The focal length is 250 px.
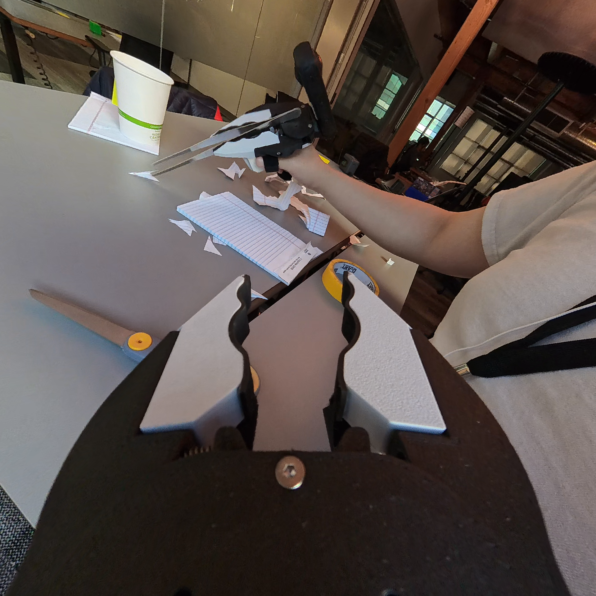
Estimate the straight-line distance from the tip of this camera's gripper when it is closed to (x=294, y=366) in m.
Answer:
0.150

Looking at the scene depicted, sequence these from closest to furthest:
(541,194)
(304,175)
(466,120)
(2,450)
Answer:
(2,450), (541,194), (304,175), (466,120)

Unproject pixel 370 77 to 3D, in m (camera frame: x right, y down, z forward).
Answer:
(1.299, -3.932, 4.464)

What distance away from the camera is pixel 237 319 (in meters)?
0.100

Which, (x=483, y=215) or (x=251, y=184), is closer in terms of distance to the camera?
(x=483, y=215)

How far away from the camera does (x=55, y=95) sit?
45.9 cm

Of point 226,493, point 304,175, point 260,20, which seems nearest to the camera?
point 226,493

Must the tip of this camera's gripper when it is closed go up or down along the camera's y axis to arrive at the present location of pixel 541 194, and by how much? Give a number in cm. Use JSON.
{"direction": "up", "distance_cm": 11.6}

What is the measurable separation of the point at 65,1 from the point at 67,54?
10.580ft

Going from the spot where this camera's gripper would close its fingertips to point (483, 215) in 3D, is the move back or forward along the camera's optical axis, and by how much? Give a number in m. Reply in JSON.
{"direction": "forward", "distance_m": 0.228}

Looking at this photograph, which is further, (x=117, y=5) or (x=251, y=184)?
(x=117, y=5)

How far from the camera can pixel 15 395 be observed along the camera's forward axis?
0.164 m

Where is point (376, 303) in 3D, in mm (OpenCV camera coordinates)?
(34, 2, 107)

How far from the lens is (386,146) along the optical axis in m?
3.206

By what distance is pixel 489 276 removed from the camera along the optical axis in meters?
0.281

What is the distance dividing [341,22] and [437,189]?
2.444m

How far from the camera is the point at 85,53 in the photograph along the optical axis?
353.7cm

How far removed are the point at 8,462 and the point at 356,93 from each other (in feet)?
18.891

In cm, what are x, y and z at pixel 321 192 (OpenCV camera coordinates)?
(4.3, -19.5, 46.3)

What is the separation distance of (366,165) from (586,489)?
11.978ft

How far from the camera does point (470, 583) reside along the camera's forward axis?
0.038 m

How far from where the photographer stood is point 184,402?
6.8 cm

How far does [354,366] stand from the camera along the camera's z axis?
78mm

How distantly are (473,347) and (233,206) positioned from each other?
1.338 ft

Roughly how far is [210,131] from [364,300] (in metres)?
0.790

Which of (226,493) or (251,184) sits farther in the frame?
(251,184)

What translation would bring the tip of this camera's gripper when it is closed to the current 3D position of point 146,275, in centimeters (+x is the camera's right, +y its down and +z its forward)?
(-16.4, -1.0, 11.9)
